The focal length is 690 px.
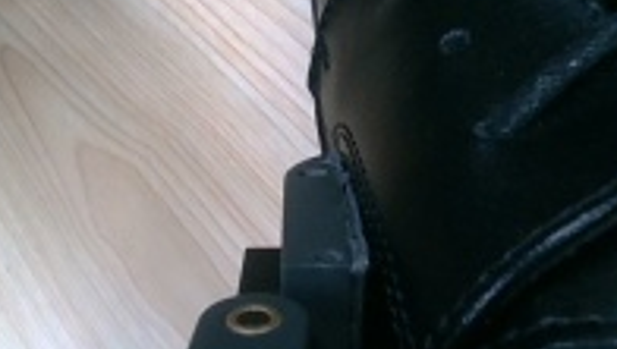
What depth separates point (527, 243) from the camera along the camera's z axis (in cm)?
7.1

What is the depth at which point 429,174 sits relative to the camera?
83 millimetres

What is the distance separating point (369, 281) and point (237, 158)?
5.09 inches

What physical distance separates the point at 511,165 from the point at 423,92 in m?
0.017

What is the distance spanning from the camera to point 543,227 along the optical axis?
0.233 ft

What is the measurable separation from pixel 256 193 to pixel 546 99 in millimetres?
131

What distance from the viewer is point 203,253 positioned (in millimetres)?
202

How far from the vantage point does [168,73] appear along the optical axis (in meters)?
0.227

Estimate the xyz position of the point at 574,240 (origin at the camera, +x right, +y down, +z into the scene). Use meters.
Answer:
(0.027, 0.007, 0.070)

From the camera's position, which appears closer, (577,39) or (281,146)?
(577,39)

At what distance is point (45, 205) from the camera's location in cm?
22.7

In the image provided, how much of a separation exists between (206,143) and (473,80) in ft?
0.454

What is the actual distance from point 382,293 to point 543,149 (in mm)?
25

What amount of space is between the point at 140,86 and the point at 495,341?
0.601 ft

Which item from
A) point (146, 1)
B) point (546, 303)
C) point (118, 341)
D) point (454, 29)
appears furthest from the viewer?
point (146, 1)

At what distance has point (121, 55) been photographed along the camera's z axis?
236 millimetres

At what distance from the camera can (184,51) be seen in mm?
227

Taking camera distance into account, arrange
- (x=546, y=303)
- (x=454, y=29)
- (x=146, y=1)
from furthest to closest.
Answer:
(x=146, y=1), (x=454, y=29), (x=546, y=303)

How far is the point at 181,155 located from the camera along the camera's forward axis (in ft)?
0.706

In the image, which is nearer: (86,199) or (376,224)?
(376,224)

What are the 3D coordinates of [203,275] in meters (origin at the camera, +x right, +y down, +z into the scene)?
(-0.030, 0.029, 0.200)

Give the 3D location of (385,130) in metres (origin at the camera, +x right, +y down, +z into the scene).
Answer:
(0.010, -0.006, 0.093)

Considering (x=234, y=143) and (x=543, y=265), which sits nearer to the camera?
(x=543, y=265)
